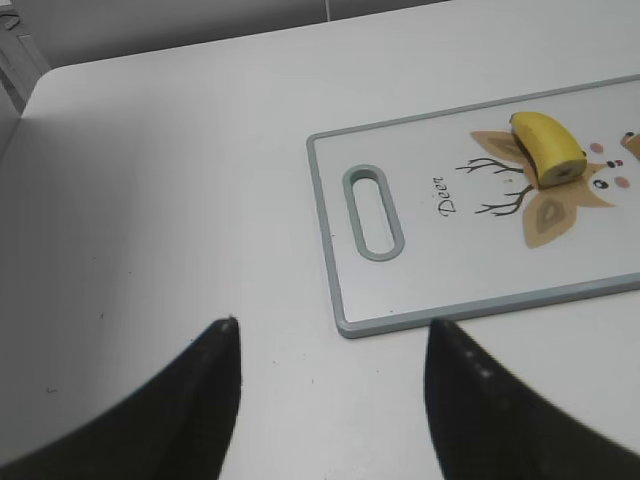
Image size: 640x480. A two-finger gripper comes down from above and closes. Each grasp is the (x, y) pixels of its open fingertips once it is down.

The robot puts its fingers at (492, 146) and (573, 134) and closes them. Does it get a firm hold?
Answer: Yes

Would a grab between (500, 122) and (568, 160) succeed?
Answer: No

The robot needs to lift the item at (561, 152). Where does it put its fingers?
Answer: [[502, 162], [581, 146]]

